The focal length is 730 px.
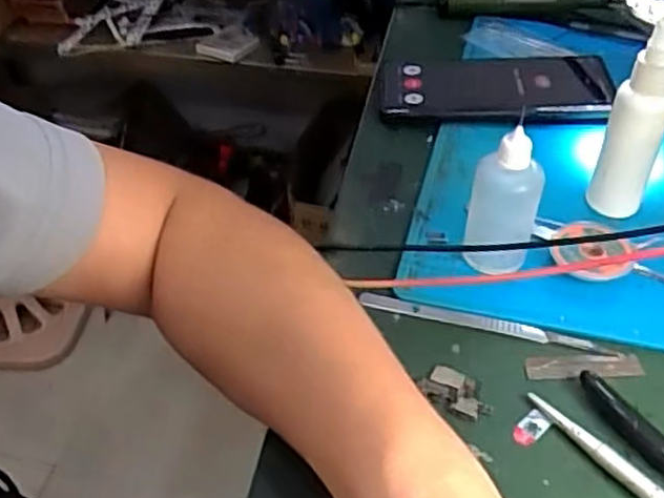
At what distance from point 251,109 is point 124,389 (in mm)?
740

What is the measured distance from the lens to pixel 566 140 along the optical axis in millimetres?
499

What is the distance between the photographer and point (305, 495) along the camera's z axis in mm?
301

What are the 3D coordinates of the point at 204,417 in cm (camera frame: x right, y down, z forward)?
(-22.6, 30.0, 131.1)

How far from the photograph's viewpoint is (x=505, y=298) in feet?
1.259

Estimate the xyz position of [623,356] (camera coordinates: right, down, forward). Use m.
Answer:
(0.147, 0.054, 0.361)

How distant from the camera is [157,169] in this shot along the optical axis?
36.5 centimetres

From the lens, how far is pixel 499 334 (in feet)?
1.220

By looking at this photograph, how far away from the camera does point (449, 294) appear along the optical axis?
38.6 centimetres

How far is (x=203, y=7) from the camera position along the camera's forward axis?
1180 mm

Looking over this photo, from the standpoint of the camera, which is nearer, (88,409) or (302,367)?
(302,367)

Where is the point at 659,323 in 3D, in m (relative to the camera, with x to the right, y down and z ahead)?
(0.170, 0.039, 0.373)

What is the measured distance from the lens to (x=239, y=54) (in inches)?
43.26

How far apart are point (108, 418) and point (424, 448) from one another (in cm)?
118.5

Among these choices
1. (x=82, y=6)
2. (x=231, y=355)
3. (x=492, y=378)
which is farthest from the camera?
(x=82, y=6)

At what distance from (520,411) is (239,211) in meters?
0.164

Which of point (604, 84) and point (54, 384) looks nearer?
point (604, 84)

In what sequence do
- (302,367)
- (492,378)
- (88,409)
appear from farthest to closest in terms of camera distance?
(88,409), (492,378), (302,367)

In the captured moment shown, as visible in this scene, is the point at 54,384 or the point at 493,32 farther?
the point at 54,384

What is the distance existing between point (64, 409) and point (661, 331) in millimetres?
1165

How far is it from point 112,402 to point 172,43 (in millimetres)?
638

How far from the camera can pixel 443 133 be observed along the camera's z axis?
501 millimetres

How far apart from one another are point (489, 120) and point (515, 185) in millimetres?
155
